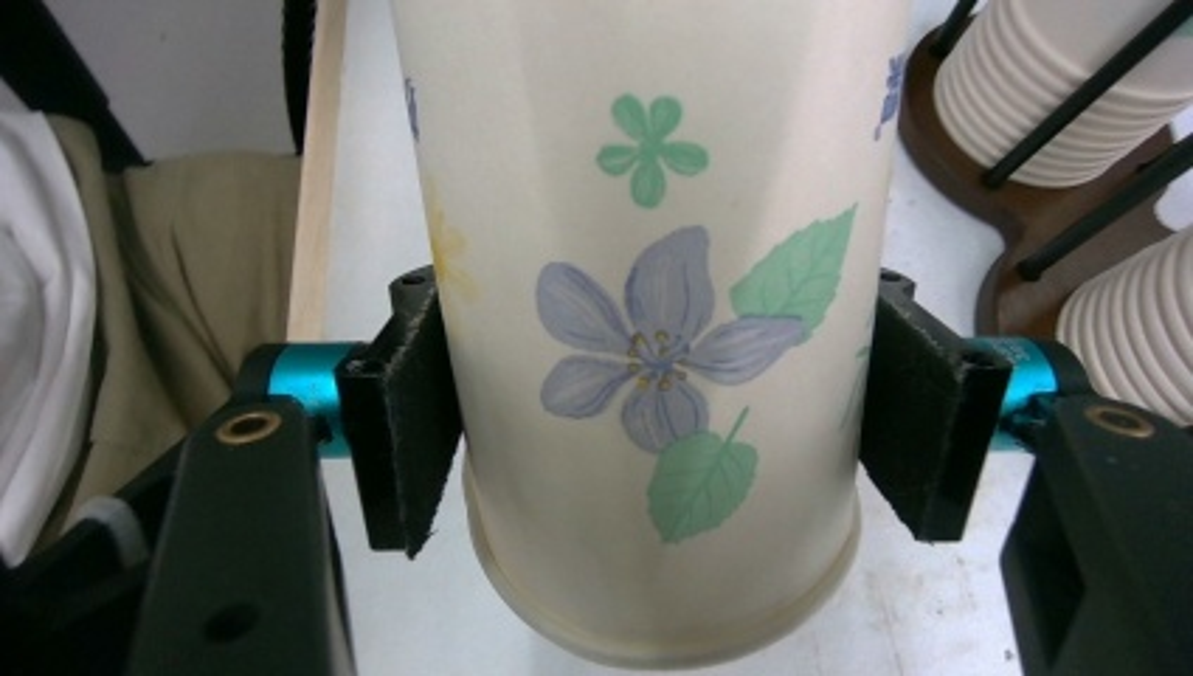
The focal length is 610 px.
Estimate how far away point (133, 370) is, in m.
0.267
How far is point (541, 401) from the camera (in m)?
0.076
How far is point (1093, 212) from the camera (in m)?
0.181
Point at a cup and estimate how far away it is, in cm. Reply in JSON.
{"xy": [662, 212], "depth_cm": 6.3}
